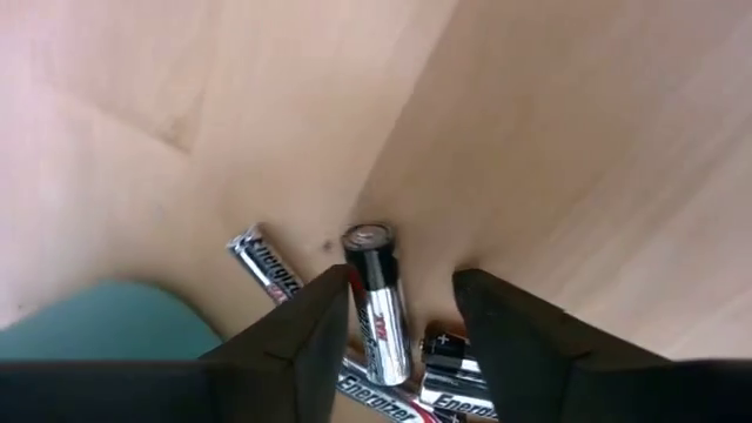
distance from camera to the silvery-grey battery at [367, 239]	92 mm.
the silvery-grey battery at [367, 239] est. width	12 mm.
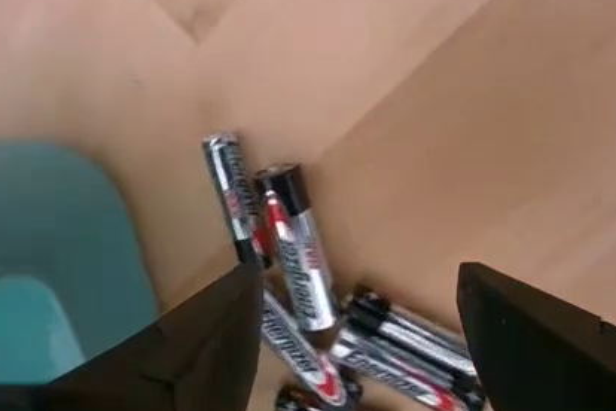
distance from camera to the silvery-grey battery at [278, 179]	131 mm.
